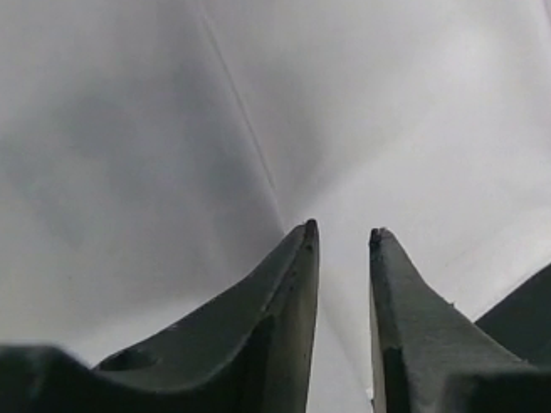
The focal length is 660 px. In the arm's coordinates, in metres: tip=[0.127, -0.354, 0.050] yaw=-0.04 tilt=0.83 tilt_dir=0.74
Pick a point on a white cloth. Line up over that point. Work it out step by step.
White cloth: pixel (172, 9)
Going straight down, the gripper lands at: (262, 192)
Offset right in the image ≈ -0.022 m
Offset up in the image ≈ 0.050 m
Image right, in the arm's axes = (cos(yaw), sin(yaw)) = (cos(-0.04), sin(-0.04)) = (0.999, -0.040)
Image up, in the arm's axes = (-sin(yaw), cos(yaw)) = (0.040, 0.999)
Move = offset right × image right + offset up × image up = -0.022 × (0.999, -0.040) + 0.050 × (0.040, 0.999) = (-0.020, 0.051) m
Goal = tip + move = (0.127, -0.354) + (-0.020, 0.051) = (0.107, -0.303) m
Distance to move = √((-0.020)² + 0.051²) = 0.055 m
Lined up to begin with (within 0.02 m)? 0.055 ≥ 0.02, so no
